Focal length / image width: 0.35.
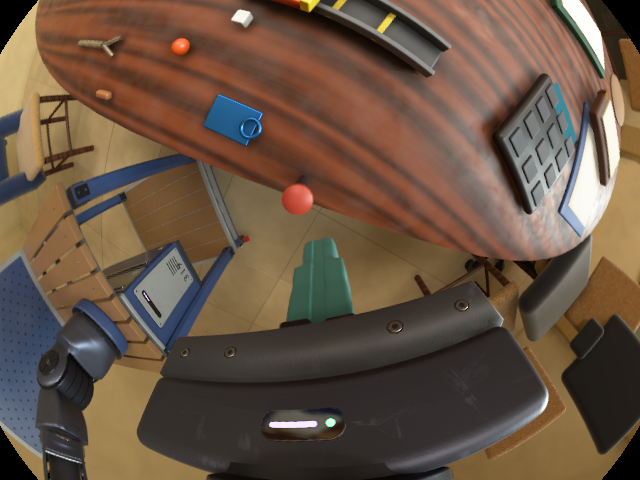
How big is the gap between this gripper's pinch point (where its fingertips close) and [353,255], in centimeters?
111.6

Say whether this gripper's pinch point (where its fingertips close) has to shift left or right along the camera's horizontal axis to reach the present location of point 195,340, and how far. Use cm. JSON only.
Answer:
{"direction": "left", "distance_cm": 4.7}

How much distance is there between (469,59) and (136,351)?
94.0 centimetres

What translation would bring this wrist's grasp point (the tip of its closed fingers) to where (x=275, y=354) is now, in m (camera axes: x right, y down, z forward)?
(-0.014, 0.024, -0.096)

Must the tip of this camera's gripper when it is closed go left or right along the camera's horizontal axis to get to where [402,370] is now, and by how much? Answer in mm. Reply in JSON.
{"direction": "right", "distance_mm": 18}

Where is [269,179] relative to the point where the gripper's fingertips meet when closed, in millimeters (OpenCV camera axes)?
(-69, -89, 133)

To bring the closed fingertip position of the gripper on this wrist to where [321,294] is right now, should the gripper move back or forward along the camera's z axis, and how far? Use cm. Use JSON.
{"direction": "back", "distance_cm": 5.6}

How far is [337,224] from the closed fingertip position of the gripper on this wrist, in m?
1.021

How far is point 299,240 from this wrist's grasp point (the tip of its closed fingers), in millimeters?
1057

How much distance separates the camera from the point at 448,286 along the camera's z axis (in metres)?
1.090

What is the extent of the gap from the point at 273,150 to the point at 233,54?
5.76 inches

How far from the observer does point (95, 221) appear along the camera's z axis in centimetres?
110.7

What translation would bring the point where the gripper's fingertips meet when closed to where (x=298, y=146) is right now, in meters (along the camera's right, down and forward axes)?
(-0.028, -0.123, 0.105)

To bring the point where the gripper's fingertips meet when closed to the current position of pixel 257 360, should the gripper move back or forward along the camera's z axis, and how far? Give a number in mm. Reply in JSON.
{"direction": "back", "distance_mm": 97}

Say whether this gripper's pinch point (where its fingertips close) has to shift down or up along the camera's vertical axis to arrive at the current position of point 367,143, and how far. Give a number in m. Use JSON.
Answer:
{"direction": "up", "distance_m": 0.128}

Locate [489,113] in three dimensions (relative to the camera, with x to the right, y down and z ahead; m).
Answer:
(0.252, -0.188, 0.226)

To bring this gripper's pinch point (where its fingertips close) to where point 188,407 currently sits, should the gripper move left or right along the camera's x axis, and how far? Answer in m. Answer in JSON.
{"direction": "left", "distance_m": 0.037}

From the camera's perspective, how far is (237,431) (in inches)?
1.40

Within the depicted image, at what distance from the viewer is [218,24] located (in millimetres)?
173

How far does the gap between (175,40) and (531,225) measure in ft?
2.264
